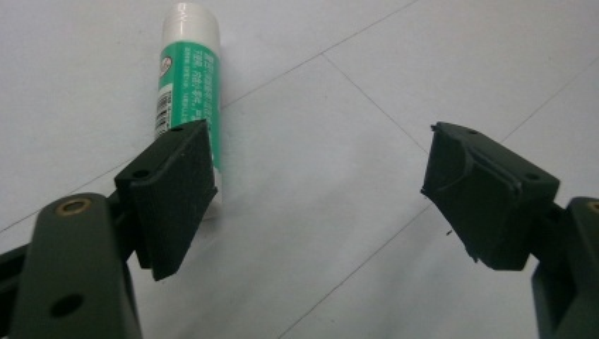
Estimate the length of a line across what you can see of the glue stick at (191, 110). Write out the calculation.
True size ~ 2.3 cm
Edges: (157, 111), (217, 110)
Apparent size = sqrt((217 - 157)**2 + (111 - 110)**2) = 60 px
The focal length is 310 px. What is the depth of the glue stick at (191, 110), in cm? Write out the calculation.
Distance from the camera = focal length * true size / apparent size = 310 * 2.3 / 60 = 11.9 cm
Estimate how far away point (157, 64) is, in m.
0.154
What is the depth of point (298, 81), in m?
0.154
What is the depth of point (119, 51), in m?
0.157
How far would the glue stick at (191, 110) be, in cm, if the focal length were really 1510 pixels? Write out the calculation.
Distance from the camera = focal length * true size / apparent size = 1510 * 2.3 / 60 = 57.9 cm
